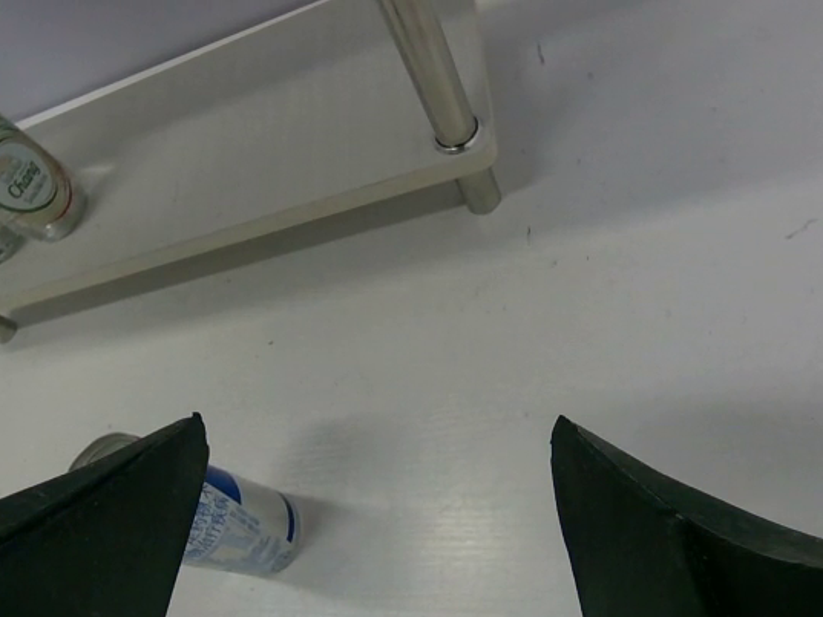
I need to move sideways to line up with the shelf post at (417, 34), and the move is 1.3 cm right.
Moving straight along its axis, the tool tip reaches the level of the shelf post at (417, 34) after 22.7 cm.
